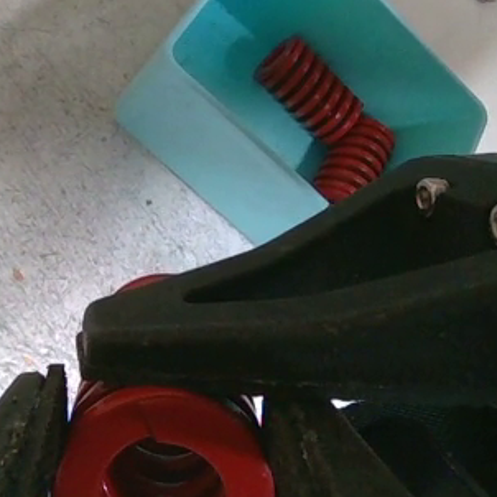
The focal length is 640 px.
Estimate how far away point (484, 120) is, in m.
0.305
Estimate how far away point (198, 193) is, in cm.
30.1
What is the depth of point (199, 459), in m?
0.093
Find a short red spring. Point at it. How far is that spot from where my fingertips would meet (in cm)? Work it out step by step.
Where the fingertips would meet: at (171, 411), depth ~ 9.5 cm
Short red spring: at (293, 71), depth ~ 31.2 cm
Forward = object depth - fingertip depth = 31.2 - 9.5 = 21.7 cm
Right of the fingertips ~ 6.1 cm
Down from the fingertips ~ -8.9 cm
Total distance = sqrt(forward**2 + right**2 + down**2) = sqrt(21.7**2 + 6.1**2 + (-8.9)**2) = 24.2 cm
